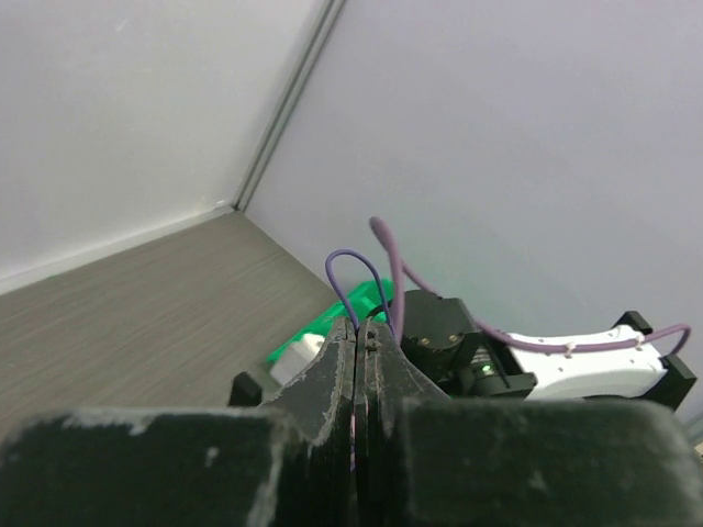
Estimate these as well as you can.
The surface at (267, 182) — depth, in millimetres? Just the number.
1111

how far is the surface at (84, 368) from the surface at (179, 217) in real life
Measure in millimetres. Just the number.
408

Which of the two, the surface at (370, 208) or the surface at (100, 187), is further from the camera?
surface at (370, 208)

Can you estimate how far the surface at (370, 208) is from the surface at (267, 182), in millimetres? Just the number.
261

In terms of distance to the camera, which is greater: the surface at (179, 217) or the surface at (573, 127)?
surface at (179, 217)

Estimate the distance from the camera to the surface at (555, 266). Measure in millimetres. Just the number.
889

How far does the camera sit from the surface at (84, 368), in millimetres? Just the number.
656

